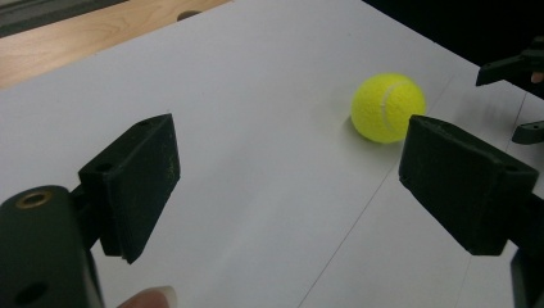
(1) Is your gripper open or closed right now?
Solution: It is open.
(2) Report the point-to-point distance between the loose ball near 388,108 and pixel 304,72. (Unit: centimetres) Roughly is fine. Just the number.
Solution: 12
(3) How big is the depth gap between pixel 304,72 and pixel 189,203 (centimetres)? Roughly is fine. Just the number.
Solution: 12
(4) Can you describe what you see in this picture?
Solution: A bright yellow-green tennis ball sits on a white surface, with the two dark jaws of my gripper in the foreground.
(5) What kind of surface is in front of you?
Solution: It is a flat, white surface with a few thin, straight lines across it.
